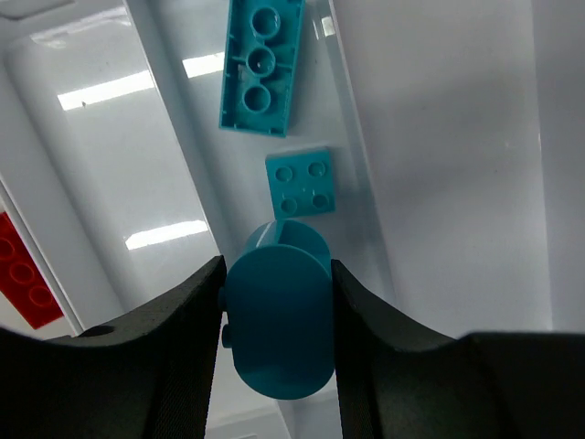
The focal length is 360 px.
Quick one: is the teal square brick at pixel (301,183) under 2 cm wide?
No.
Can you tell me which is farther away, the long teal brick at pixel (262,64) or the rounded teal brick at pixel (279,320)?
The long teal brick.
